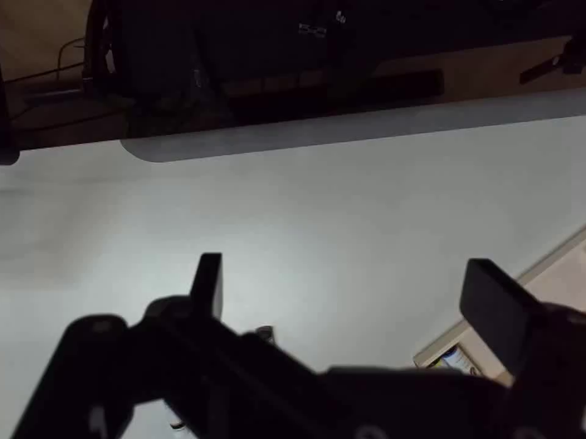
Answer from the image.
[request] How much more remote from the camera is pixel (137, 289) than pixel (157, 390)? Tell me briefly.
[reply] Behind pixel (157, 390), at a greater camera distance, sits pixel (137, 289), by 18.3 inches.
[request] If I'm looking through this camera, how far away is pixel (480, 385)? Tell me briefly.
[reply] The depth of pixel (480, 385) is 3.8 inches.
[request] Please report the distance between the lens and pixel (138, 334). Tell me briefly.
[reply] From where the picture was taken, pixel (138, 334) is about 4.4 inches away.
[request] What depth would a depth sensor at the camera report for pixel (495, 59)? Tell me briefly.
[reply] In camera coordinates, pixel (495, 59) has a depth of 54.9 inches.
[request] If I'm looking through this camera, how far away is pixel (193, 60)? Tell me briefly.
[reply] Pixel (193, 60) lies at roughly 33.0 inches from the camera.
